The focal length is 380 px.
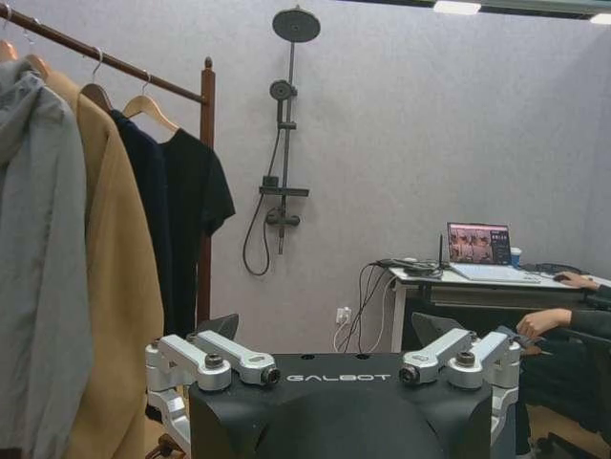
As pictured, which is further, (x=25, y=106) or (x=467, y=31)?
(x=467, y=31)

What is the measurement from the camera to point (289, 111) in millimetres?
2082

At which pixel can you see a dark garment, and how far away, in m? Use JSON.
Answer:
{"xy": [158, 212], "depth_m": 0.800}

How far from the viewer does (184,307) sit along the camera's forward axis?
39.75 inches

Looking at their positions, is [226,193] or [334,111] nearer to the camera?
[226,193]

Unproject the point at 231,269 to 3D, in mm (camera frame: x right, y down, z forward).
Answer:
(-437, 205, 2196)

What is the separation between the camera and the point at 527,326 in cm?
123.2

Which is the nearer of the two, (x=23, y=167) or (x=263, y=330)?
(x=23, y=167)

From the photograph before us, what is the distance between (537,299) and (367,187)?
1.028m

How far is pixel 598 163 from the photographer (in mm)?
2165

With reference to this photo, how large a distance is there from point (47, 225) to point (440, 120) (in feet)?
6.702

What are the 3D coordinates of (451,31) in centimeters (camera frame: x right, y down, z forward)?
(81.4, -114.0, 210.0)

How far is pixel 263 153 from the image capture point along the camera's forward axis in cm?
213.8

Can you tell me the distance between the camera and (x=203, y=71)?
4.142ft

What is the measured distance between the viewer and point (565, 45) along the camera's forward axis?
212.6cm

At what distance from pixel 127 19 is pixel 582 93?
8.556 feet

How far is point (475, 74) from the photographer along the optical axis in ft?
6.981

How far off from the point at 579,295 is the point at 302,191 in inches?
56.29
